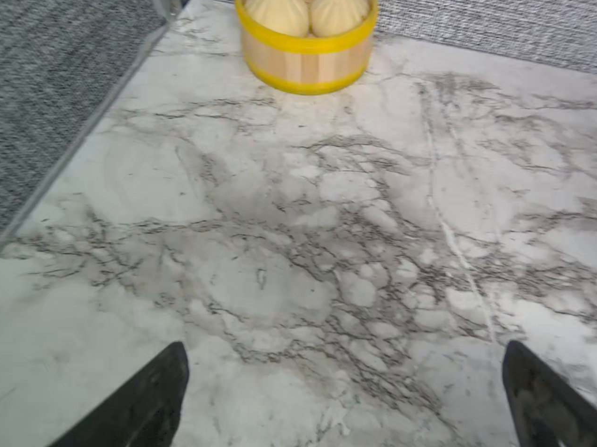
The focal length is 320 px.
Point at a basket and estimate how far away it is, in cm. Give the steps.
Location: (305, 66)
Opposite edges: (241, 26), (374, 26)
Apparent span = 374 - 241 = 133 px
Real span ≈ 13.7 cm
Distance = focal length · real span / apparent span = 320 · 13.7 / 133 = 33.0 cm
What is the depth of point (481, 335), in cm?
25.0
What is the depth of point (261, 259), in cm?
26.0
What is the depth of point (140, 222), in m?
0.264
